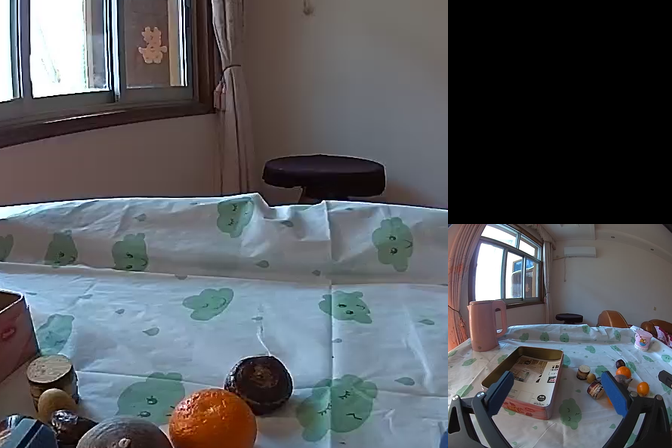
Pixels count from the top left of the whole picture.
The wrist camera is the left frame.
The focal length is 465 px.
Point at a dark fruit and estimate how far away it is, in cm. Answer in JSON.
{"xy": [258, 383], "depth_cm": 28.1}
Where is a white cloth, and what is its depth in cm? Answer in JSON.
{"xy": [393, 314], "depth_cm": 39.9}
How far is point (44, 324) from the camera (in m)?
0.387
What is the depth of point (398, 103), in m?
2.278
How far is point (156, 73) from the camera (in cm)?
214.8
